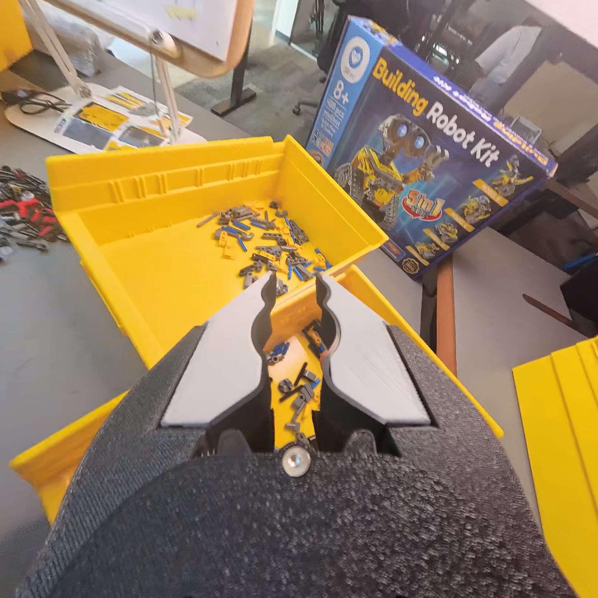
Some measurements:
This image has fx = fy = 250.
- Need depth of the kit box located at 430,168 from the camera. Tell me briefly.
- Approximately 34.6 centimeters.
- Which has the larger depth value, the point at 287,184 or the point at 119,359? Tell me briefly.
- The point at 287,184 is more distant.
- What is the Euclidean distance between the kit box located at 430,168 and the point at 36,221? Tell me briefly.
- Just about 48.7 centimeters.
